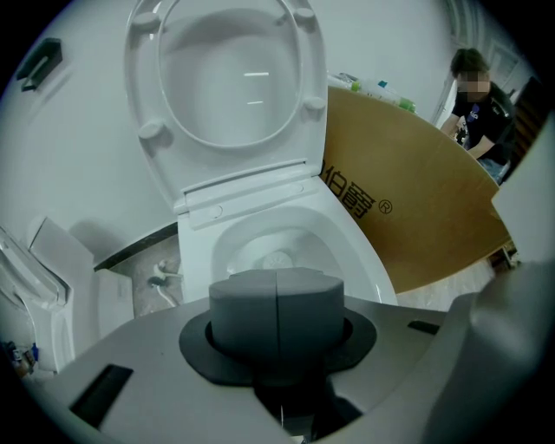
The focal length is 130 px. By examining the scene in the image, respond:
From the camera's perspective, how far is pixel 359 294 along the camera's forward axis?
0.716 feet

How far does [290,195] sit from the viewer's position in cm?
29.3

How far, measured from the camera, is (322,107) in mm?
211

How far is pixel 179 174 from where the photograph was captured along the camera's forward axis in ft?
0.692

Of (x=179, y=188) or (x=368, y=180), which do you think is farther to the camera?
(x=368, y=180)

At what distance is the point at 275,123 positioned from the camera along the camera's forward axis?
0.778 feet

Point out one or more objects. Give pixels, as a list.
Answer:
- person (477, 100)

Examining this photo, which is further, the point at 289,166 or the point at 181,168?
the point at 289,166

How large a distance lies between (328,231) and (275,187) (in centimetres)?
15.7

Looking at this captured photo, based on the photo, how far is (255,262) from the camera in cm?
38.3

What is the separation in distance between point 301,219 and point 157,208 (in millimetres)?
698

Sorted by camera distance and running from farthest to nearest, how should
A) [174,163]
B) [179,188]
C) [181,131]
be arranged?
[179,188]
[174,163]
[181,131]

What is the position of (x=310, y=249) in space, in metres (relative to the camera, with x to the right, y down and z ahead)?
(0.096, 0.074, 0.365)

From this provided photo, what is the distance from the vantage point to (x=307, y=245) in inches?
14.57

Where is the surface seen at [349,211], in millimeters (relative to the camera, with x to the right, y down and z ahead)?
(209, -35, 348)

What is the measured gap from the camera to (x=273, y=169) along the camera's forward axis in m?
0.295

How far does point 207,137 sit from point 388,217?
0.420 metres

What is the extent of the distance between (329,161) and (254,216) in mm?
260
